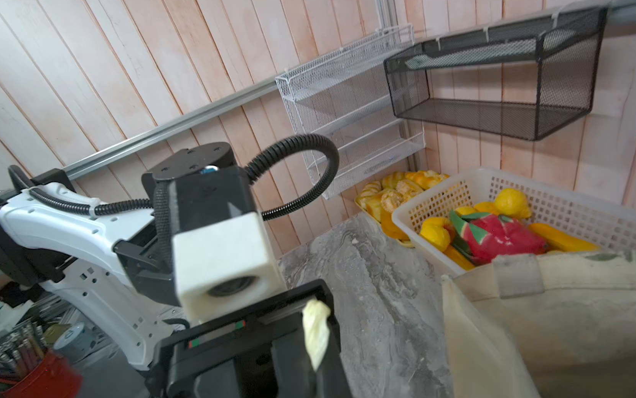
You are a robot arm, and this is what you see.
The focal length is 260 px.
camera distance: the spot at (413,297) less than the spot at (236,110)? yes
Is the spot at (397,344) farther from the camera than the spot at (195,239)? yes
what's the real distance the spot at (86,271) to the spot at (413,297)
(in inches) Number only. 22
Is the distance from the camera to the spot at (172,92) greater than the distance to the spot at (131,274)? yes
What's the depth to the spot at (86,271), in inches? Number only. 14
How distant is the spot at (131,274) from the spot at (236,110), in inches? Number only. 20
